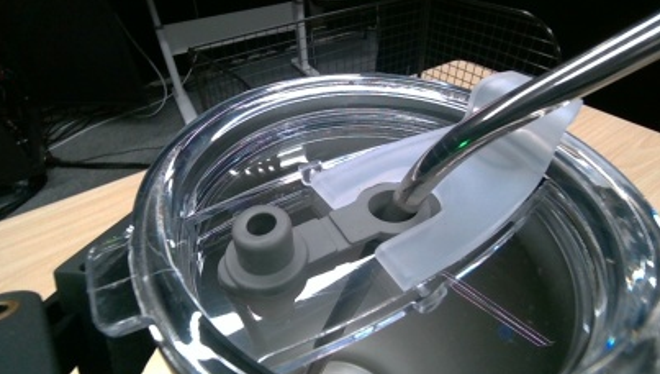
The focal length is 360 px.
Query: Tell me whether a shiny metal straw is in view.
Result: Yes, a shiny metal straw is in view.
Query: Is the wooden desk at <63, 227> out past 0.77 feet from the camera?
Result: Yep
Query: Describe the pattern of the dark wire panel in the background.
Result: A grid of small squares
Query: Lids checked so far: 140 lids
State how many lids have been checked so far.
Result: So far, 140 lids have been checked.
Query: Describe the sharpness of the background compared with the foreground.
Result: Slightly softer and darker
